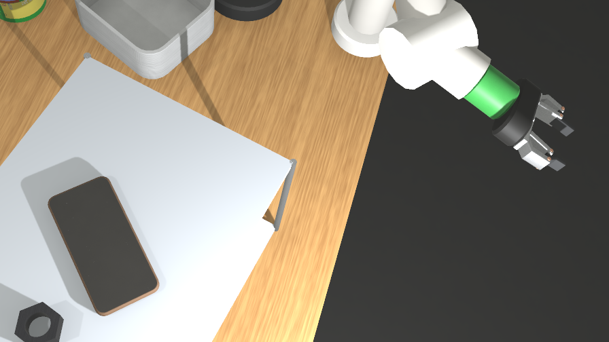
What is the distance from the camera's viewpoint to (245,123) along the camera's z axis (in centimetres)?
110.4

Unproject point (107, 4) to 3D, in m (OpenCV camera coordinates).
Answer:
(-0.308, -0.260, 1.155)

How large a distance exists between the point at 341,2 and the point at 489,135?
1047mm

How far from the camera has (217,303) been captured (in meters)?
0.979

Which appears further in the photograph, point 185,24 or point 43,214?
point 185,24

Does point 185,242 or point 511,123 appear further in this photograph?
point 511,123

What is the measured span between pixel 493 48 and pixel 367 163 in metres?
0.567

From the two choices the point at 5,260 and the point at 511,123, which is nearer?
the point at 5,260

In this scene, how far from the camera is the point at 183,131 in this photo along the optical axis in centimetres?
83.6

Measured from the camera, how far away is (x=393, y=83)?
2128 millimetres

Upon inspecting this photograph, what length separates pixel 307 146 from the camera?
110.2cm

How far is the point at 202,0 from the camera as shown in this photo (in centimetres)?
114.1

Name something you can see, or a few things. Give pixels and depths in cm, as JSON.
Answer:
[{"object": "phone", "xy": [103, 245], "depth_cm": 76.3}, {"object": "nut", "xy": [34, 314], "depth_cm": 72.1}]

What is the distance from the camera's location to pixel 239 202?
0.810 meters

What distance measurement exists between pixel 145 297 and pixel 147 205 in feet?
0.331

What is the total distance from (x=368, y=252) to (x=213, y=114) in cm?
91.0

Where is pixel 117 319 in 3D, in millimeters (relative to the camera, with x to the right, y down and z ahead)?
(-188, 149, 743)

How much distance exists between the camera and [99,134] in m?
0.822
